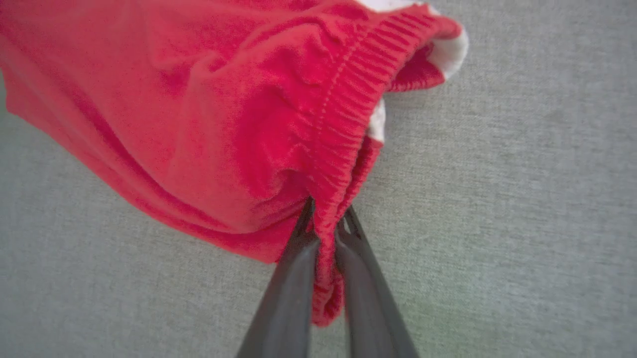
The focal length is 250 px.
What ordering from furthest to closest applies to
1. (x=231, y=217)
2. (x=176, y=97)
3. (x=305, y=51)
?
1. (x=176, y=97)
2. (x=231, y=217)
3. (x=305, y=51)

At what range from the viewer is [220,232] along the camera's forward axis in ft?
0.394

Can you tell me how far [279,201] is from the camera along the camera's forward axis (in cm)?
10.2

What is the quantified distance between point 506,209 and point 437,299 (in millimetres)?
47

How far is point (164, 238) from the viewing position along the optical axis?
0.429ft

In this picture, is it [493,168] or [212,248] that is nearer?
[493,168]

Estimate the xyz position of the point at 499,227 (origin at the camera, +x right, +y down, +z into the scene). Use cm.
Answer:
(7.4, 2.1, 10.0)

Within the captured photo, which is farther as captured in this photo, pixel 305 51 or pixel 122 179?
pixel 122 179

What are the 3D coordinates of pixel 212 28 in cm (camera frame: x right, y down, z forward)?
(-5.5, -7.7, 12.5)

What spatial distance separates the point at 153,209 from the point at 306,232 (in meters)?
0.097

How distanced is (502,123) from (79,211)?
23.5cm

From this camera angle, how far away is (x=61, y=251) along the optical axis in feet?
0.481

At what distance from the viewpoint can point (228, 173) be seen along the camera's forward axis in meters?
0.095

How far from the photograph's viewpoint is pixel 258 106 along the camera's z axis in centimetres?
8.9

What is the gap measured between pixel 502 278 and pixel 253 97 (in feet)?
0.392

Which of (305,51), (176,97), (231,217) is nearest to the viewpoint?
(305,51)

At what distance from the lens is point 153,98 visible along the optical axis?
13.4cm

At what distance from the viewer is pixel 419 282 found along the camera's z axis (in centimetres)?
10.3

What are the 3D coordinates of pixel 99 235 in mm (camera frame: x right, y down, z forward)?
(-130, 34, 141)

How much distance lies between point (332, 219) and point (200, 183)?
5.9cm

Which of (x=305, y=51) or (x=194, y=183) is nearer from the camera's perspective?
(x=305, y=51)

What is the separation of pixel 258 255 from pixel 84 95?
14.8cm

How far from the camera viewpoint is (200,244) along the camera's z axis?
12.6cm
